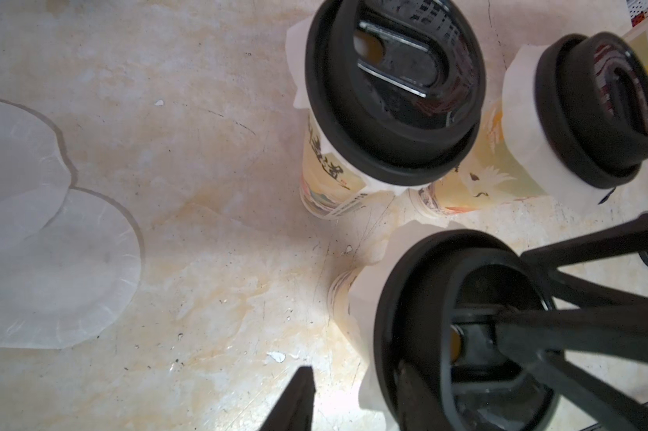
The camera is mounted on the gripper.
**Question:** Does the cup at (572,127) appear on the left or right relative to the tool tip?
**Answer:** In the photo, the cup at (572,127) is found to the right of the gripper.

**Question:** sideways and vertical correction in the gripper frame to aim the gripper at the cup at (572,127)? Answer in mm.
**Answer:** The alignment correction needed for the cup at (572,127) in the tool frame is 116 mm right and 71 mm up.

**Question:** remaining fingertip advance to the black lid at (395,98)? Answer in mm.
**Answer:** The approach-axis offset between the TCP and the black lid at (395,98) is 52 mm.

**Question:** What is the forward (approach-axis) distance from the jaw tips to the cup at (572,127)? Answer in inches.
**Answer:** The remaining forward travel before the fingers are even with the cup at (572,127) is 3.4 in.

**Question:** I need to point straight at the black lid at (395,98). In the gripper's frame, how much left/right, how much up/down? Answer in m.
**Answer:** The in-plane displacement from the gripper axis to the black lid at (395,98) amounts to 0.016 m right and 0.085 m up.

